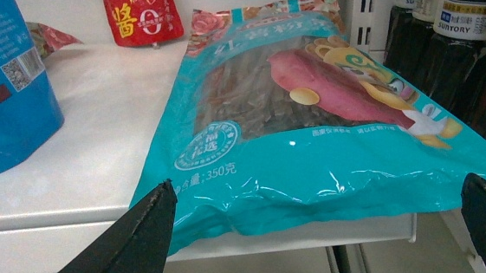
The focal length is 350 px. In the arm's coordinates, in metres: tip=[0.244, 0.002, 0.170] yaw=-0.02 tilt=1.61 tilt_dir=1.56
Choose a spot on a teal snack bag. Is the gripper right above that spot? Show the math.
Teal snack bag: at (320, 127)
Where the gripper would land: below the picture
Error right in the picture ≈ 0.012 m
Error up in the picture ≈ 0.101 m
Picture right, in the arm's axes = (cos(yaw), sin(yaw)) = (cos(-0.02), sin(-0.02)) = (1.000, -0.020)
Picture up, in the arm's axes = (-sin(yaw), cos(yaw)) = (0.020, 1.000)
Move = error right * picture right + error up * picture up = 0.012 * (1.000, -0.020) + 0.101 * (0.020, 1.000) = (0.014, 0.101) m
Goal = tip + move = (0.244, 0.002) + (0.014, 0.101) = (0.258, 0.103) m
Length of the move = sqrt(0.014^2 + 0.101^2) = 0.102 m
Lined up (within 0.02 m)? 0.102 >= 0.02, so no
